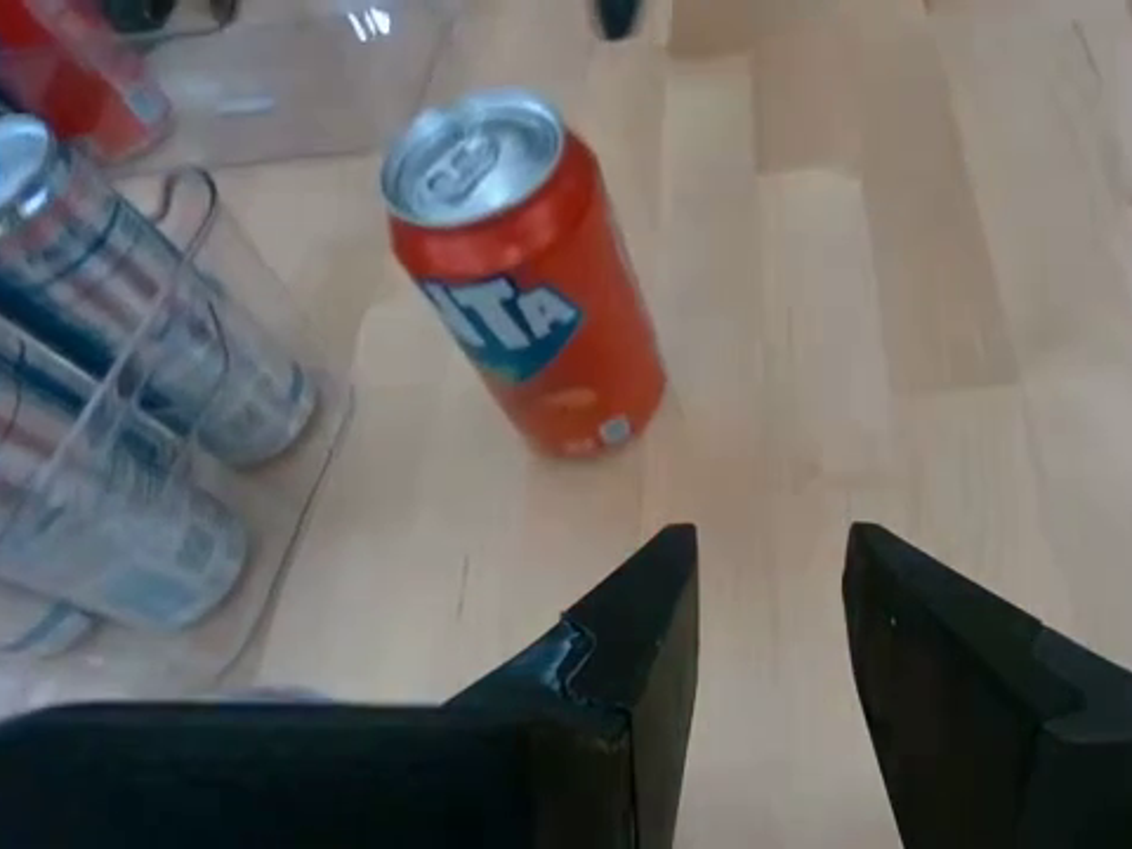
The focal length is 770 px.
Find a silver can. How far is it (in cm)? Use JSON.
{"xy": [36, 239], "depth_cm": 22.1}
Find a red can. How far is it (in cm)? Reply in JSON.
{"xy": [501, 220], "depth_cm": 19.9}
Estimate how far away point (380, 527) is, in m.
0.296
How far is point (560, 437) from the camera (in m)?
0.275
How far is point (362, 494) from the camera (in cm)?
30.5
